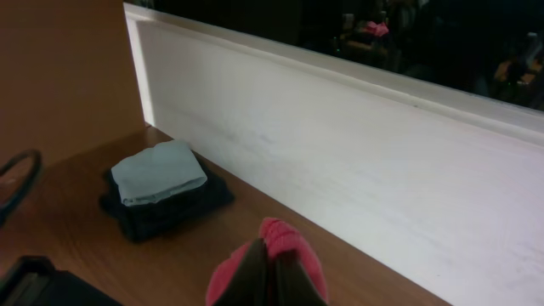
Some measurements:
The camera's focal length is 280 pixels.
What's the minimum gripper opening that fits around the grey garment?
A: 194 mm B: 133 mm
A
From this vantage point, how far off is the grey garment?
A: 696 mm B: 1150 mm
A
